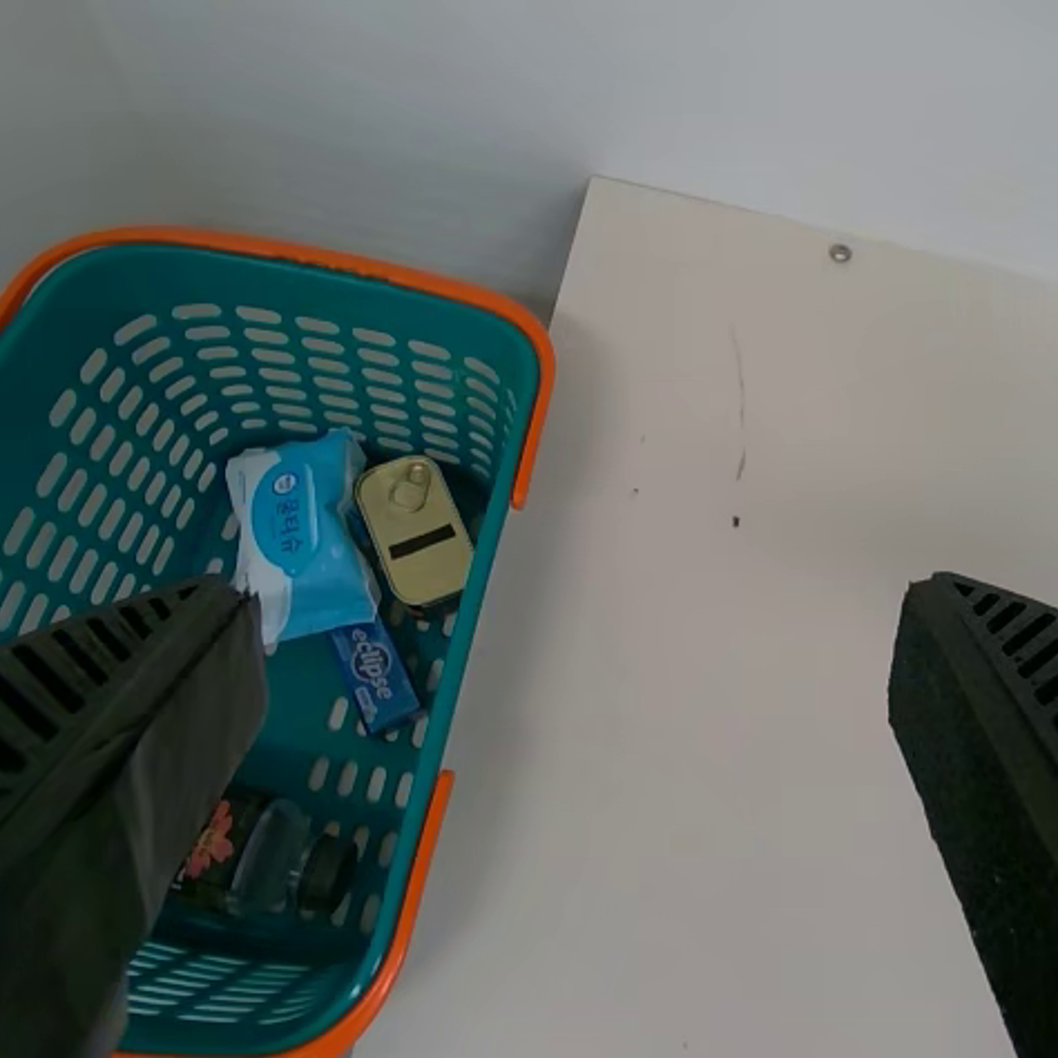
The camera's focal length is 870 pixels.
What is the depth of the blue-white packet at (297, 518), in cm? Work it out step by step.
True size ≈ 12.6 cm
Opposite edges: (289, 443), (310, 631)
Apparent size = √((310 - 289)² + (631 - 443)²) = 189 px
Depth = focal length × true size / apparent size = 870 × 12.6 / 189 = 58.0 cm
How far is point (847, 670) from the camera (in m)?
0.460
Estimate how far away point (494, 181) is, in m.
0.593
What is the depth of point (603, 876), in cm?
40.7
